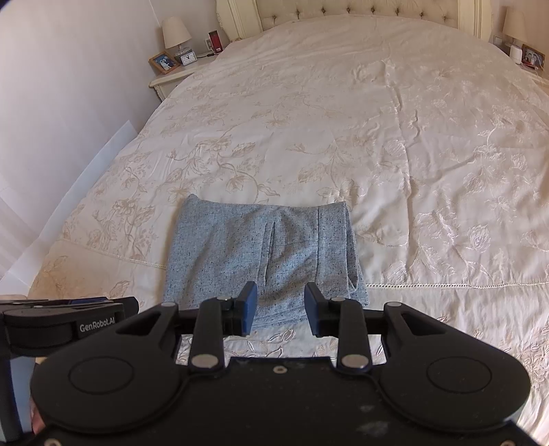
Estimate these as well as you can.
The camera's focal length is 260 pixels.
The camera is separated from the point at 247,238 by 41.6 cm.
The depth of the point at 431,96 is 56.5 cm.
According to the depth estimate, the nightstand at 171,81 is 148.3 cm from the camera.
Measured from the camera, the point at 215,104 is 75.0 cm away.
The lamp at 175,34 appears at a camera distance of 139.4 cm.
